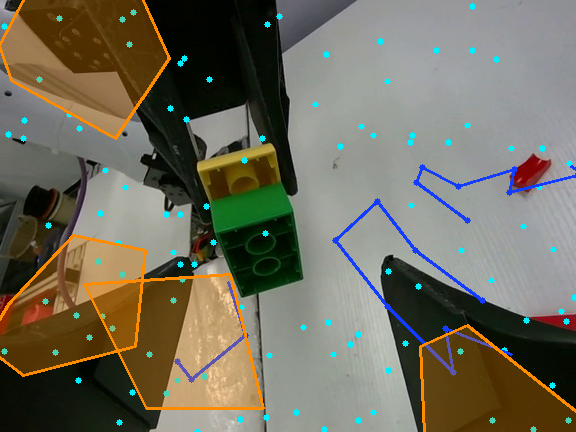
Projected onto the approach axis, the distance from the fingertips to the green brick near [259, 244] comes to 9 mm.
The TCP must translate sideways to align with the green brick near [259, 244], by 11 mm to the left.
